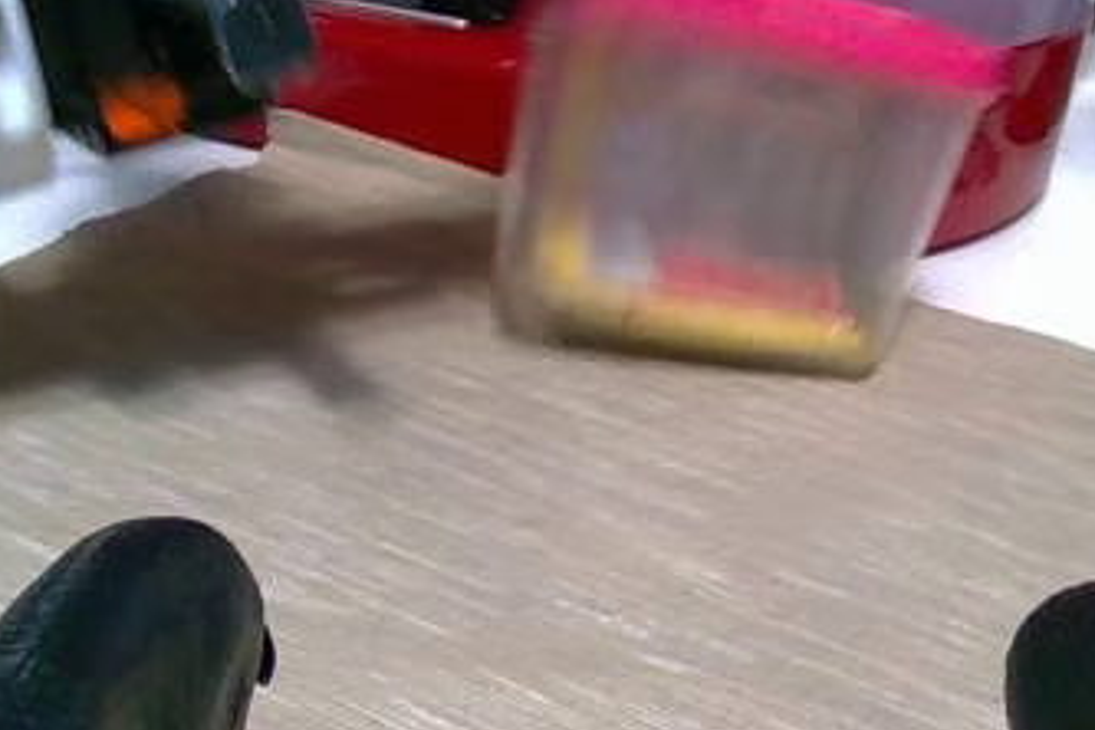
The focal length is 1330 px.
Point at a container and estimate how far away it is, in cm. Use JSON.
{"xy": [744, 139], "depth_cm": 25.9}
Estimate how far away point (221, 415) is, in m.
0.25
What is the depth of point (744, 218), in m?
0.27
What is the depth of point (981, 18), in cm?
32.2
